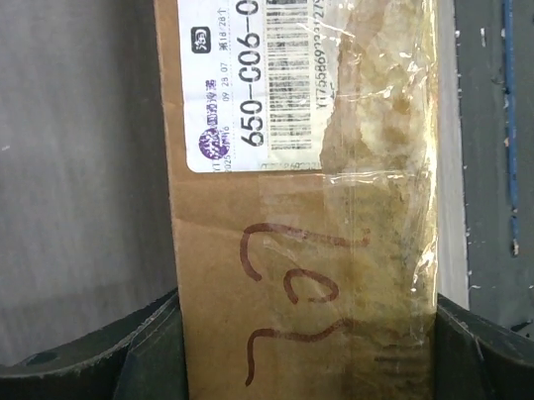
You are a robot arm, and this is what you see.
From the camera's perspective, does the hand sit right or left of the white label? right
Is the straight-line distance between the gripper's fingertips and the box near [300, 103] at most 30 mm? No.
